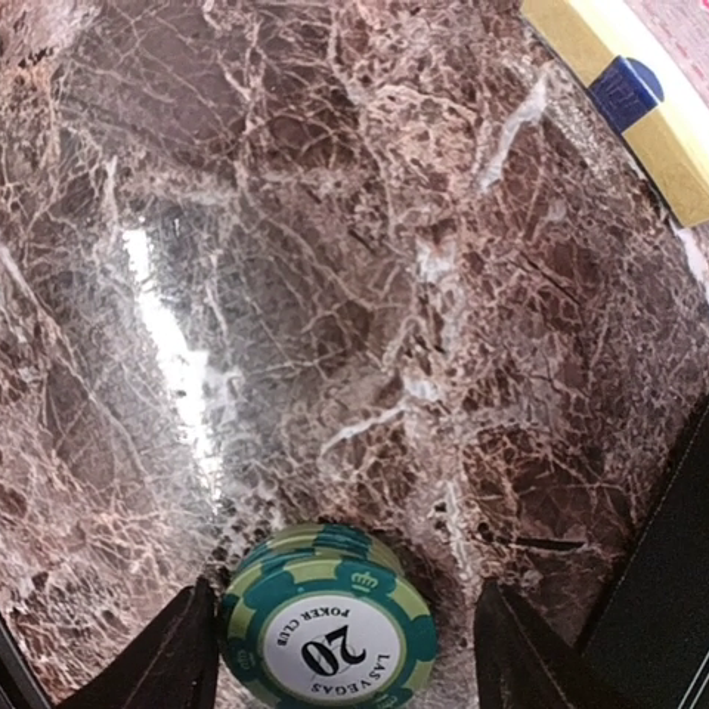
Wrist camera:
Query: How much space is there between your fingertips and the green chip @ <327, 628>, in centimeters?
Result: 1.1 cm
